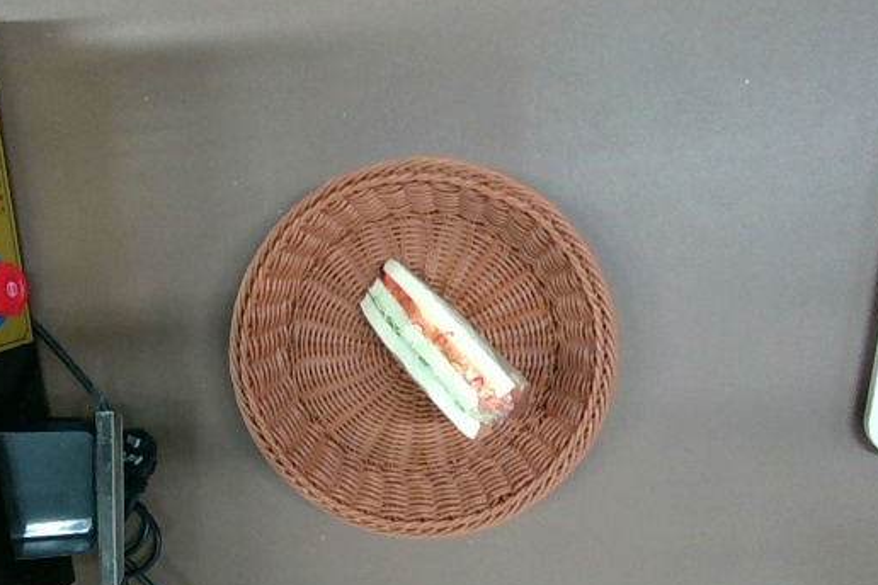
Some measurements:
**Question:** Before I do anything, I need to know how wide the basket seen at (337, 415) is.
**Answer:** 28.9 cm

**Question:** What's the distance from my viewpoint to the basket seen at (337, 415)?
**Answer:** 56.0 cm

